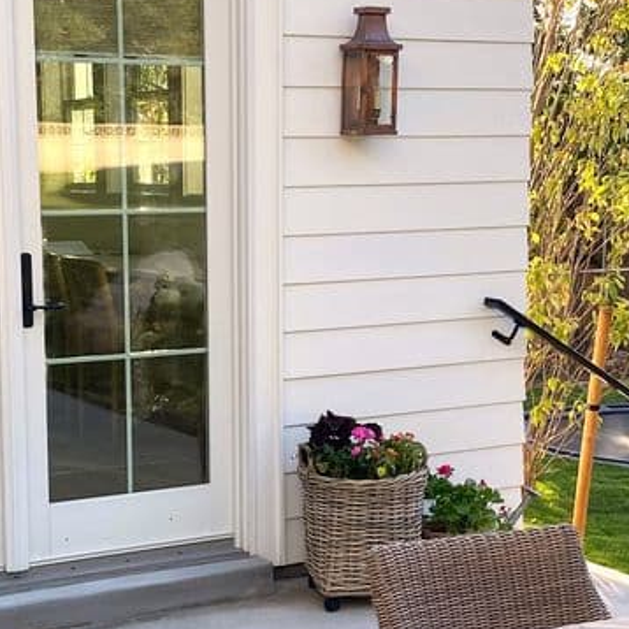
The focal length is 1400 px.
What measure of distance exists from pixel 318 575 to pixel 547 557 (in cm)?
192

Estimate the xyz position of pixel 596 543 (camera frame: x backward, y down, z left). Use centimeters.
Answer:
(-638, 104, -127)

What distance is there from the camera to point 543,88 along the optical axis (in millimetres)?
5707

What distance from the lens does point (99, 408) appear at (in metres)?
4.25

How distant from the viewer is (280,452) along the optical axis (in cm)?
447

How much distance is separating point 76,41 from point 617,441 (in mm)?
6069

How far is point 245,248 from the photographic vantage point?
4414mm

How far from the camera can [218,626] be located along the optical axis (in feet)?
13.5

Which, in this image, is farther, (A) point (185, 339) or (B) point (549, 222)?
(B) point (549, 222)

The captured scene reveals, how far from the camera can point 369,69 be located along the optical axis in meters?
4.44

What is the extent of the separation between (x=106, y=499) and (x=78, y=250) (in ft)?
2.55

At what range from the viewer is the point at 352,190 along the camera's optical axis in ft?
15.0

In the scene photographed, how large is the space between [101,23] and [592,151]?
233cm

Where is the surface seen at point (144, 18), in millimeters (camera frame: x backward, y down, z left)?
(-4291, -902, 519)

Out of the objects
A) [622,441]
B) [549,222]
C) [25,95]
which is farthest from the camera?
[622,441]

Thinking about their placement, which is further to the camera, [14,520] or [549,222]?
[549,222]

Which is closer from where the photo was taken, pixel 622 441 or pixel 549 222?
pixel 549 222

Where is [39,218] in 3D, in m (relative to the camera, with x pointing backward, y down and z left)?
(-4.08, -0.28, 0.81)

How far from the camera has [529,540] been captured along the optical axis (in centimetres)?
247

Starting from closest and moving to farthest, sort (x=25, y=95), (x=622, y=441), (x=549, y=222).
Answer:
(x=25, y=95) → (x=549, y=222) → (x=622, y=441)

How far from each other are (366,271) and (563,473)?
425 centimetres

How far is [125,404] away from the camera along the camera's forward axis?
14.1 ft

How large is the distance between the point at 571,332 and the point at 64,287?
2503 millimetres
